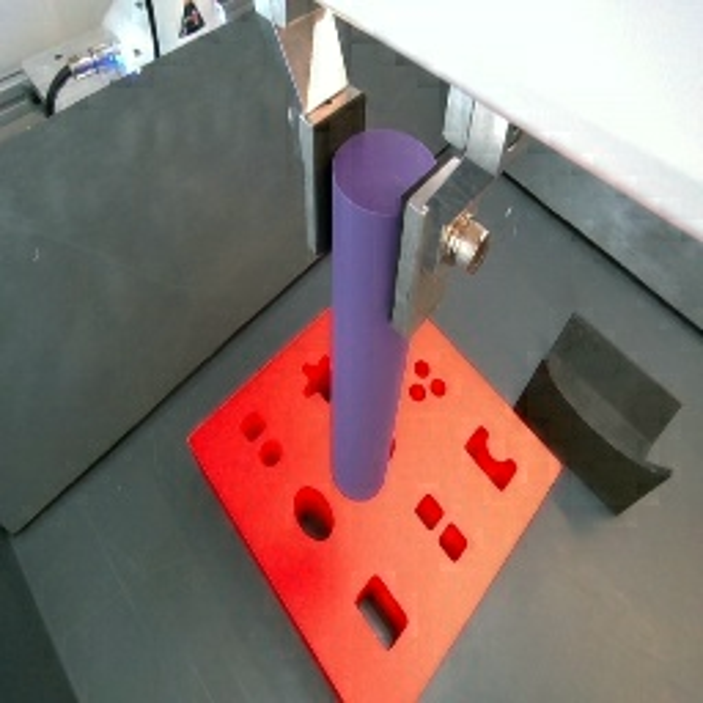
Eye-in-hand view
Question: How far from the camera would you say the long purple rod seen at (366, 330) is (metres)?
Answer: 0.157 meters.

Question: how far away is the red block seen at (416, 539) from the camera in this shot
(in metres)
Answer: 0.333 meters.

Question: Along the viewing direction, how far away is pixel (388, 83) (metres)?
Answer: 0.545 meters.

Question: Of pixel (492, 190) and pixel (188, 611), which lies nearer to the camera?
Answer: Pixel (188, 611).

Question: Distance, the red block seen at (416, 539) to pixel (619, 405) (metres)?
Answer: 0.260 meters.

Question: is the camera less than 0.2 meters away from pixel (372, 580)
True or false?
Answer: False.

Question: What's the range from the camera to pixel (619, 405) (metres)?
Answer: 0.438 meters.

